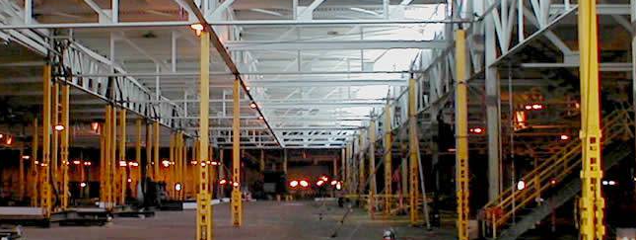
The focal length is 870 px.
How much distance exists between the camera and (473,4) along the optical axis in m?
23.8

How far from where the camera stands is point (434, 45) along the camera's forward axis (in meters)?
27.7

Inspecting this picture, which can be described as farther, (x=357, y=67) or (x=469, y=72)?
(x=357, y=67)

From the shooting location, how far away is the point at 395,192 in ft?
181

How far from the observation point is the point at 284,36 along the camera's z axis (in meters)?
32.1

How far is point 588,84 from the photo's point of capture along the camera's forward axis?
12896 millimetres

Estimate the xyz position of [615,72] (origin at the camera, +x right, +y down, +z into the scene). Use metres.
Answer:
(8.27, -1.32, 24.82)

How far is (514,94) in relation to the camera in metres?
30.3

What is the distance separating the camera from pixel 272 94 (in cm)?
4866

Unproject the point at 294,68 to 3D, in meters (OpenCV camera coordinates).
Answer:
(-1.08, -2.33, 39.65)

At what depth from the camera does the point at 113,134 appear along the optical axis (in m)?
39.5

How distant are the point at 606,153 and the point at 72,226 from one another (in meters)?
18.9

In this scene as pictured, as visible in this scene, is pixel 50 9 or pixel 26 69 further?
pixel 26 69

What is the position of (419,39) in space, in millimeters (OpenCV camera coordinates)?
(3788, -3024, 32934)

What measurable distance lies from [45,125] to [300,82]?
34.7 feet

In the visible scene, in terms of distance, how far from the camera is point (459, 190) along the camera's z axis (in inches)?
885

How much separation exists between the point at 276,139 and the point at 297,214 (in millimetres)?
22552

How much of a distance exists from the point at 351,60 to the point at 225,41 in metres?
12.2

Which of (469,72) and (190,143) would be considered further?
(190,143)

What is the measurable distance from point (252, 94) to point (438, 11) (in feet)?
38.8

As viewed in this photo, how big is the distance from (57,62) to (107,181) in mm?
9318

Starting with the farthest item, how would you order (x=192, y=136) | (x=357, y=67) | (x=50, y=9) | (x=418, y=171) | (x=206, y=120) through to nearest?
(x=192, y=136), (x=357, y=67), (x=418, y=171), (x=50, y=9), (x=206, y=120)

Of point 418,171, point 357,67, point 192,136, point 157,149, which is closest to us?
point 418,171
